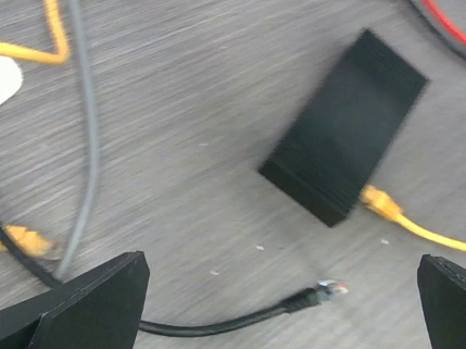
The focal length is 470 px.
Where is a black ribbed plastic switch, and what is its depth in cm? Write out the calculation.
Location: (319, 164)
Edges: (309, 99), (384, 153)
Span in the image = sqrt((384 - 309)**2 + (153 - 99)**2) = 92 px
Real span ~ 6.5 cm
Depth = focal length * real span / span in the image = 470 * 6.5 / 92 = 33.2 cm
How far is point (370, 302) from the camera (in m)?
0.33
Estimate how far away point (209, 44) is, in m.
0.34
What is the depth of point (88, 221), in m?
0.28
